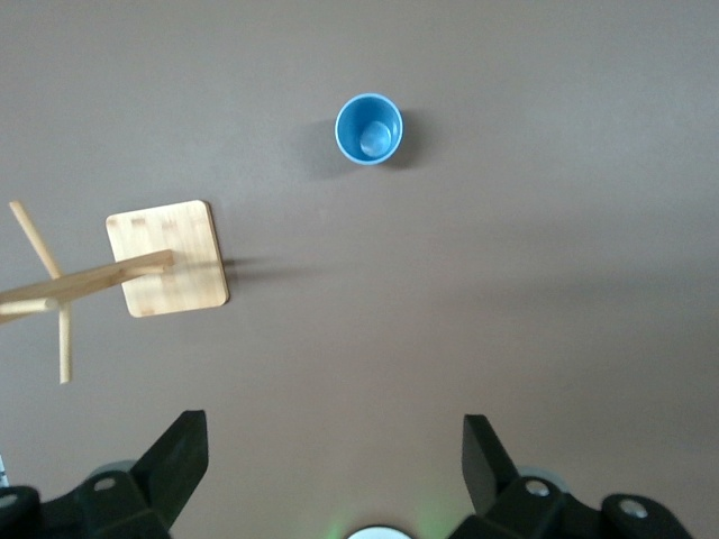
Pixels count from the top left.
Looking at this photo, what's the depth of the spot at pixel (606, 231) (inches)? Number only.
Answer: 24.0
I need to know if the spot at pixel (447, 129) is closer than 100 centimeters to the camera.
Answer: yep
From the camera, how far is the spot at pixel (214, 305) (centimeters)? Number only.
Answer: 66.3
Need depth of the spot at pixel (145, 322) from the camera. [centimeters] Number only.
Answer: 68.7
